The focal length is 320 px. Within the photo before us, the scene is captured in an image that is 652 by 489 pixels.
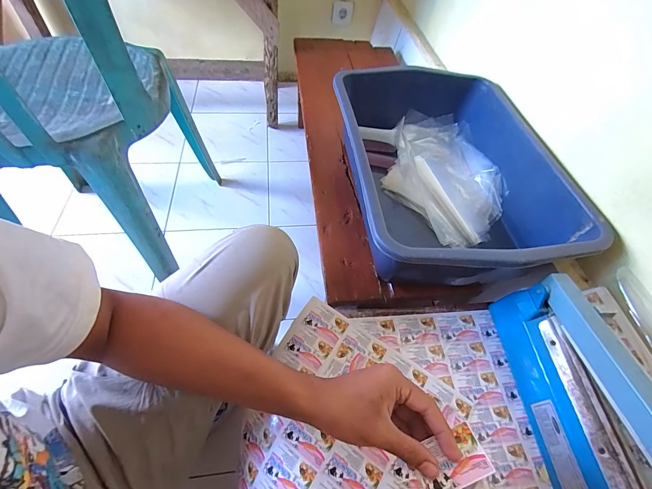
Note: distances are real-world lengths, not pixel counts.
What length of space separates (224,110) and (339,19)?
620 millimetres

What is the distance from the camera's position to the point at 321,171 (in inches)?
27.38

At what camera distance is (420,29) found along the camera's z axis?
1.030 m

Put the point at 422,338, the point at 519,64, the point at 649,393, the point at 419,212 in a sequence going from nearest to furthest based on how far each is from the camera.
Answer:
1. the point at 649,393
2. the point at 422,338
3. the point at 419,212
4. the point at 519,64

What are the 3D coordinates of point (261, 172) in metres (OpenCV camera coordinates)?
(-0.225, -0.253, 1.100)

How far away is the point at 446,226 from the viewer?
2.010 ft

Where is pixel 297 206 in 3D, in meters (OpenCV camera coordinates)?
(-0.092, -0.121, 1.019)

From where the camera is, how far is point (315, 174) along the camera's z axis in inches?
27.09

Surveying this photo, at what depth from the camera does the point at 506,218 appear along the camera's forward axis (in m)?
0.640

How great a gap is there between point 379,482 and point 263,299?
0.851 feet

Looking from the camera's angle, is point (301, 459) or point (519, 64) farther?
point (519, 64)

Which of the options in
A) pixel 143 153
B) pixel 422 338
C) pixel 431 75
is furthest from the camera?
pixel 143 153

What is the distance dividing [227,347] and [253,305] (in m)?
0.072

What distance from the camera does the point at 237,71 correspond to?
1157mm

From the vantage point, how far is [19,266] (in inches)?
8.99

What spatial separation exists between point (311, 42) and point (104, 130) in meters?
0.765

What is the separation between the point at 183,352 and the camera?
0.321 meters

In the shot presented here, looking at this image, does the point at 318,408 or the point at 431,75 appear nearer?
the point at 318,408

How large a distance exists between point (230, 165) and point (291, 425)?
0.921 m

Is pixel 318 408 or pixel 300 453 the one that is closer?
pixel 318 408

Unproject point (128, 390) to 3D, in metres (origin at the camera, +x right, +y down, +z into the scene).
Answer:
(-0.231, 0.171, 0.370)

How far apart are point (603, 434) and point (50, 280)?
0.573 metres

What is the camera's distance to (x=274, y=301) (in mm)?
415
